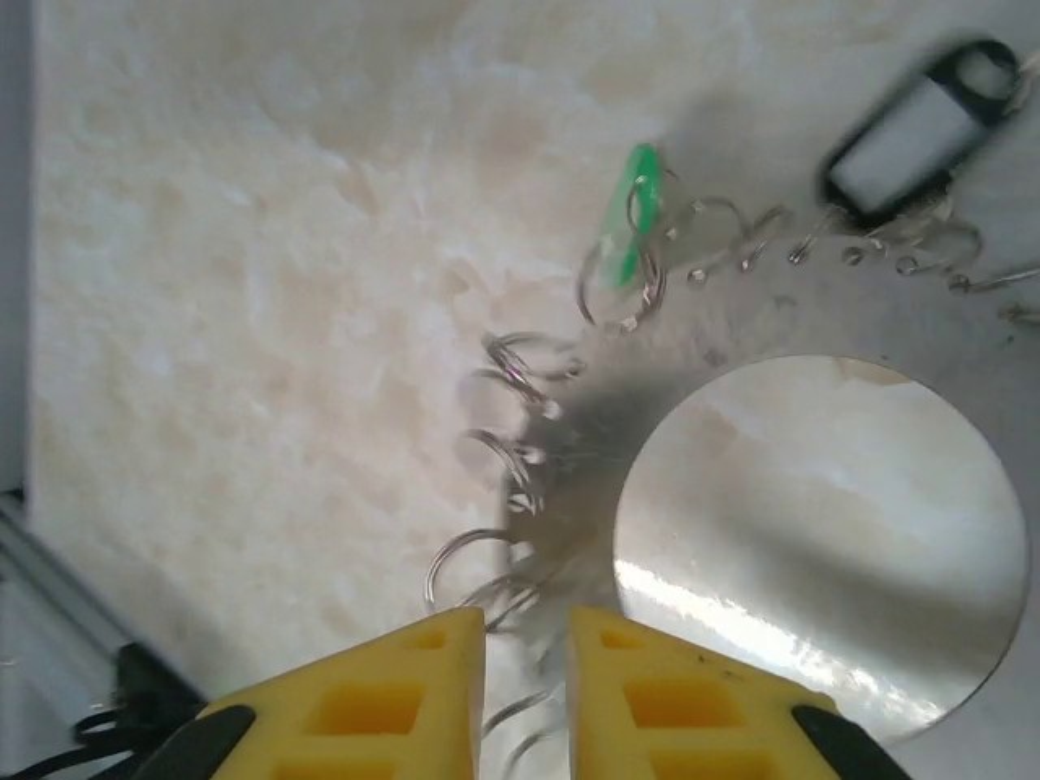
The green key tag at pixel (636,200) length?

4 cm.

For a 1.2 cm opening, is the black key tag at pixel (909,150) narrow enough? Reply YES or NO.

NO.

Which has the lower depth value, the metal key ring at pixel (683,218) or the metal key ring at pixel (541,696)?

The metal key ring at pixel (683,218).

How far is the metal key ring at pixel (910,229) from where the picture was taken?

16 cm.

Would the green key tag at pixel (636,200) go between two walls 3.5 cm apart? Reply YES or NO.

YES.

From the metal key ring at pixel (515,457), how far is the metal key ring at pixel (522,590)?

5 cm.

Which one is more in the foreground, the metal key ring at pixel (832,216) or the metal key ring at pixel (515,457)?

The metal key ring at pixel (832,216).

